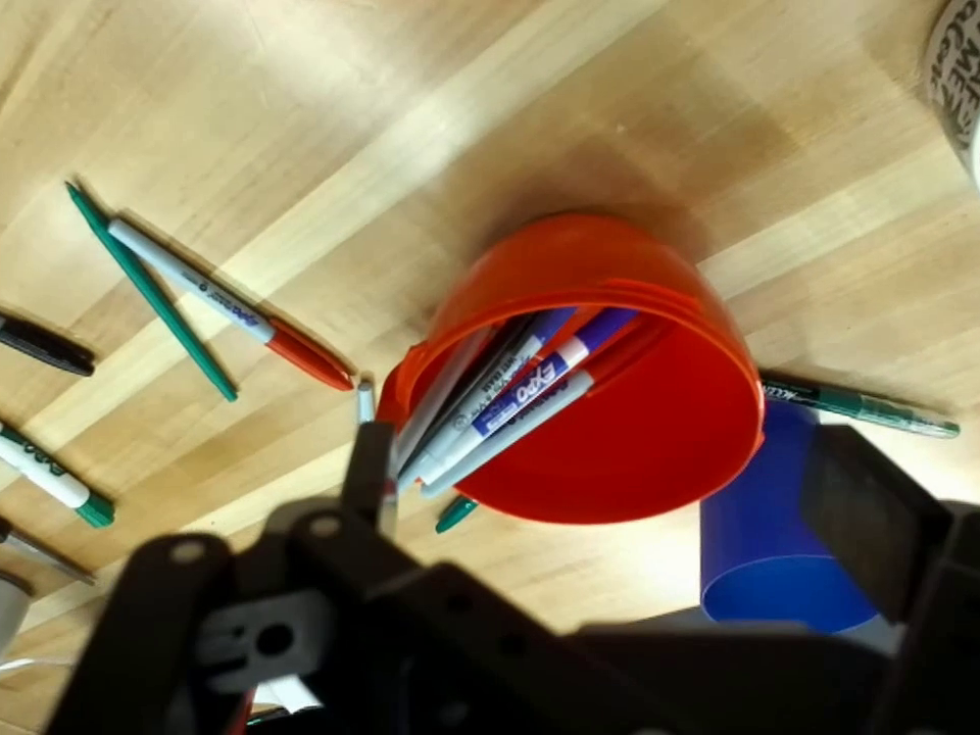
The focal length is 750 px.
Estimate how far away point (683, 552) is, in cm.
50.2
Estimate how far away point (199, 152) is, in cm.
31.7
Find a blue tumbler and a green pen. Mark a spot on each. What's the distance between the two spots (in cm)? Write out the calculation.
Blue tumbler: at (775, 578), depth ≈ 36.5 cm
Green pen: at (126, 258), depth ≈ 35.7 cm
Gap across the image ≈ 34.9 cm
Depth gap = 36.5 - 35.7 = 0.8 cm
Total distance = sqrt(gap across the image^2 + depth gap^2) = sqrt(34.9^2 + 0.8^2) = 34.9 cm
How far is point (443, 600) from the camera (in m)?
0.090
